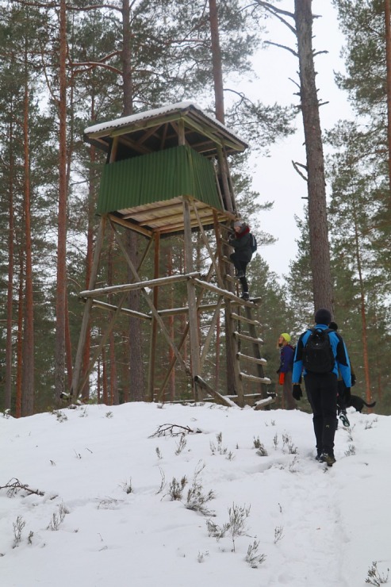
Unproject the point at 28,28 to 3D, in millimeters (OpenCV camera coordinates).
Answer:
(-4724, -7467, 15906)

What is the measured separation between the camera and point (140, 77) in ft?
55.9

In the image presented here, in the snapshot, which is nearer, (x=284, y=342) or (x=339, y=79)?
(x=284, y=342)

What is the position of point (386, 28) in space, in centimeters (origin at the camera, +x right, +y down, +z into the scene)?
(571, -790, 1683)

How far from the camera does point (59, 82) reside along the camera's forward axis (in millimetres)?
16594

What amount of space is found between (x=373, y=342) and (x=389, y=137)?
17.9 m

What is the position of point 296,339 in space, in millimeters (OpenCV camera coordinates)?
(6017, 2724, 33656)

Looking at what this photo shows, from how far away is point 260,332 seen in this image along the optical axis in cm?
3525

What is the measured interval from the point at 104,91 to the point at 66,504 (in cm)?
1573

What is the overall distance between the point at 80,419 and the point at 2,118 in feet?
58.5

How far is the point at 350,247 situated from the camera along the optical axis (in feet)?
78.3

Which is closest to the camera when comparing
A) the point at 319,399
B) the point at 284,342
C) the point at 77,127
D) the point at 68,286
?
the point at 319,399

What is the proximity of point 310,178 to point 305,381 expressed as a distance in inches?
228

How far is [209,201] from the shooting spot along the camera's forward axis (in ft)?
38.0

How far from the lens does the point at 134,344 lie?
1534cm

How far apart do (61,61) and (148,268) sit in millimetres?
9394

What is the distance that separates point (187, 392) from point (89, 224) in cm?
769

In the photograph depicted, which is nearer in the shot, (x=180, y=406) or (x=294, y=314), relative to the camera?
(x=180, y=406)

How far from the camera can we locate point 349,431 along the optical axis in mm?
7543

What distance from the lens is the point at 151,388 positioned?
12344 millimetres

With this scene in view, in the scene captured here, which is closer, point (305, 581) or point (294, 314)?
point (305, 581)

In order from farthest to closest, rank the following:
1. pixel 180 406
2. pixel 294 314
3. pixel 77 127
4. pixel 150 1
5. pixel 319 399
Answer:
pixel 294 314, pixel 77 127, pixel 150 1, pixel 180 406, pixel 319 399

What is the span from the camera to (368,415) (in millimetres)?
9984
